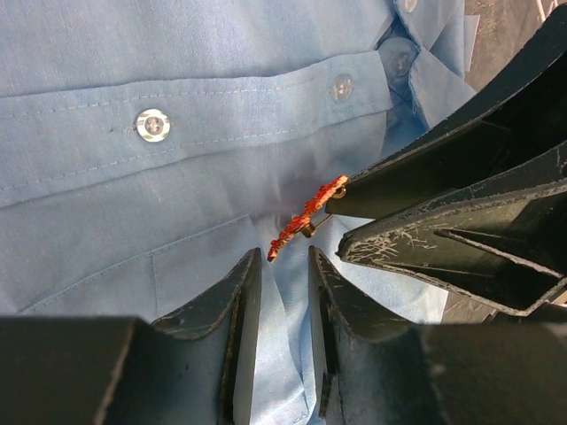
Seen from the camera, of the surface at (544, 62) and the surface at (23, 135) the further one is the surface at (544, 62).
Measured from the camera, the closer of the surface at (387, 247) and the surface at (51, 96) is the surface at (51, 96).
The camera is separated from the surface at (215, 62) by 131 mm.
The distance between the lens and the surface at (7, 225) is 100 mm.
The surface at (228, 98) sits 136 mm from the camera.
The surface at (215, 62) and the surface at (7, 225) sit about 87 mm from each other.
